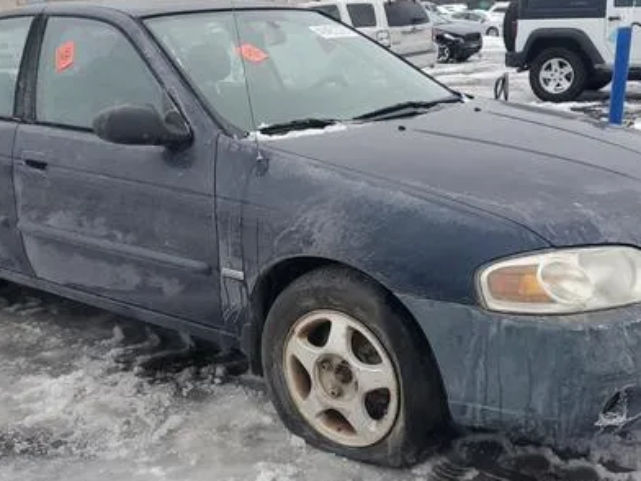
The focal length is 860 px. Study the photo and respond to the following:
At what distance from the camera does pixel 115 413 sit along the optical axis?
3.39 m

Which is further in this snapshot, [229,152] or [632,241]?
[229,152]

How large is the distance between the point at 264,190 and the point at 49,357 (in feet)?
5.32

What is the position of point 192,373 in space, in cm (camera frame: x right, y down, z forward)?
(-56, 58, 373)

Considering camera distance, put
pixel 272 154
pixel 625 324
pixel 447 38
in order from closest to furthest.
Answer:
pixel 625 324
pixel 272 154
pixel 447 38

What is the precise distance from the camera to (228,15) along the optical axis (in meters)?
3.84

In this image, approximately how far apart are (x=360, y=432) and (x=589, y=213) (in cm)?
104

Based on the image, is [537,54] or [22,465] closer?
[22,465]

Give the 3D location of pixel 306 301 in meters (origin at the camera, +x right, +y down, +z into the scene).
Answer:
(-0.05, 0.21, 2.89)

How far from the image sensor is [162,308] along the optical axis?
135 inches

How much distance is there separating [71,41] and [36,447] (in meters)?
1.75

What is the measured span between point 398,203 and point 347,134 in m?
0.60

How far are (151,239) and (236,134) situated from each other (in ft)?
1.82

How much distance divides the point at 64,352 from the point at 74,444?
35.9 inches

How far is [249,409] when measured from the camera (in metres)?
3.38

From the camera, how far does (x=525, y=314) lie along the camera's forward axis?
2.51 metres

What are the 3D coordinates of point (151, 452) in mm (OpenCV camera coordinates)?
(-611, 764, 3096)

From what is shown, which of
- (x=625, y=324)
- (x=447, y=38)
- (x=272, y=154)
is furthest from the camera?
(x=447, y=38)

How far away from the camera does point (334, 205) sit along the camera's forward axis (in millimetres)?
2806

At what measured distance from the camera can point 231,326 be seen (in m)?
3.24

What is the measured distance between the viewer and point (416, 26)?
1661 centimetres

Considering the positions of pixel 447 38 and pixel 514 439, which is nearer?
pixel 514 439

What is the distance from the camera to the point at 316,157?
9.76ft
